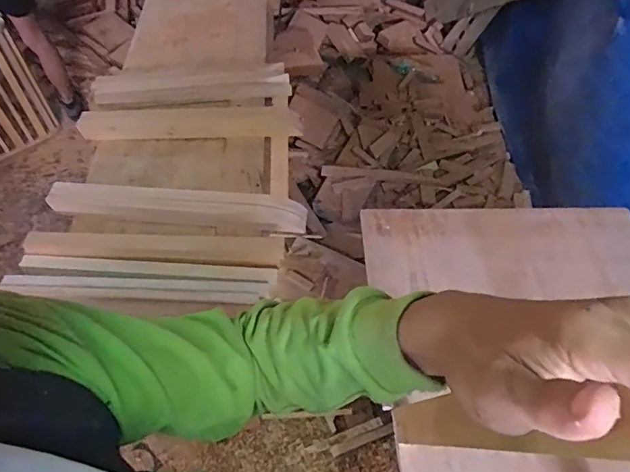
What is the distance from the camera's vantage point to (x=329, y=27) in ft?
7.484

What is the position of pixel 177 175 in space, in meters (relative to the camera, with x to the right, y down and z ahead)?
(-0.316, -0.140, 1.027)

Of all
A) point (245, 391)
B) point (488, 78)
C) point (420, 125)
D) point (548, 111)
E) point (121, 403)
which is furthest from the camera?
point (488, 78)

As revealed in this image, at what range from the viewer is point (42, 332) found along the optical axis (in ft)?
0.762

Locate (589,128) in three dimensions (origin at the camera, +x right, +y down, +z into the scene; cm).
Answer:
(84.8, -33.8, 150.0)

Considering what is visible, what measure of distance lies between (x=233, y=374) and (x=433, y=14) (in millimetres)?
2496

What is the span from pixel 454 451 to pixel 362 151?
4.313 ft

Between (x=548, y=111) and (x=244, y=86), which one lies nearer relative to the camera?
(x=244, y=86)

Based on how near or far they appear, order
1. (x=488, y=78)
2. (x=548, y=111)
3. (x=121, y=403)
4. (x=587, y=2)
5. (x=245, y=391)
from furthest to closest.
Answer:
(x=488, y=78), (x=548, y=111), (x=587, y=2), (x=245, y=391), (x=121, y=403)

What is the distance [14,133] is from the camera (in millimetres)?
2139

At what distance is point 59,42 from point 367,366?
256.5 cm

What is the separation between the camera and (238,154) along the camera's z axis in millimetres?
991

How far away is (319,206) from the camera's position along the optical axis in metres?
1.717

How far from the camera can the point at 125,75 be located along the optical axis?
46.36 inches

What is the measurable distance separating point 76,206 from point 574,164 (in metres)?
1.496

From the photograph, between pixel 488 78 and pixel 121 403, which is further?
pixel 488 78

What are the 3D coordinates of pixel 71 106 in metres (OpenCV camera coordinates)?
(-1.239, -0.660, 2.207)

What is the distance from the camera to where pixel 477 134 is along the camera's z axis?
2.015 metres

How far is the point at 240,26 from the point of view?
136.9cm

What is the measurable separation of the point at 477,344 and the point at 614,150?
57.83 inches

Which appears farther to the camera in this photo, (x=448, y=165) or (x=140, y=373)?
(x=448, y=165)

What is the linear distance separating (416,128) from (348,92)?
0.457 meters

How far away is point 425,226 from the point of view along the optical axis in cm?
85.6
